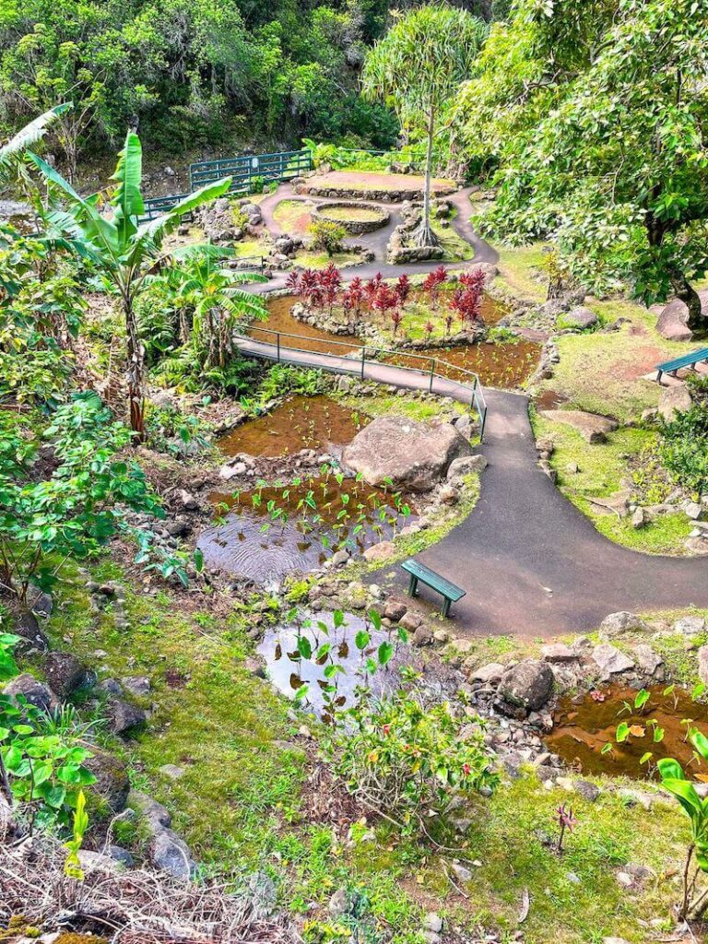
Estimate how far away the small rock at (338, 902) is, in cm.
384.2
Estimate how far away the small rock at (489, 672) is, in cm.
724.6
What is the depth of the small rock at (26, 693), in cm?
410.2
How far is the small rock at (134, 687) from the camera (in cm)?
564.1
